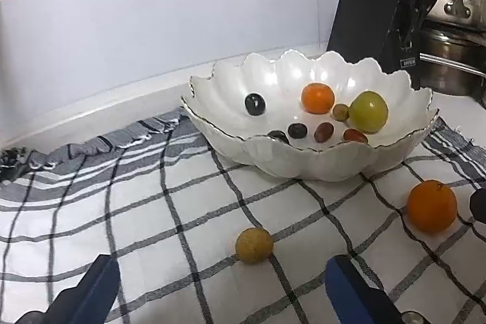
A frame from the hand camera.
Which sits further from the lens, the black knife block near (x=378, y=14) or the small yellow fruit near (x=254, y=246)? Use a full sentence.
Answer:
In terms of distance to the camera, between the small yellow fruit near (x=254, y=246) and the black knife block near (x=378, y=14) the larger belongs to the black knife block.
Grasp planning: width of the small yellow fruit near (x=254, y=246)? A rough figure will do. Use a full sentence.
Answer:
Measured across, the small yellow fruit near (x=254, y=246) comes to 28 mm.
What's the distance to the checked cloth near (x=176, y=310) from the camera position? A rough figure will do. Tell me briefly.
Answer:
The depth of the checked cloth near (x=176, y=310) is 192 mm.
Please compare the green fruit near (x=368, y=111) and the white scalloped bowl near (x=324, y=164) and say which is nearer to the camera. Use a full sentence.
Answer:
Measured from the camera, the closer of the green fruit near (x=368, y=111) and the white scalloped bowl near (x=324, y=164) is the white scalloped bowl.
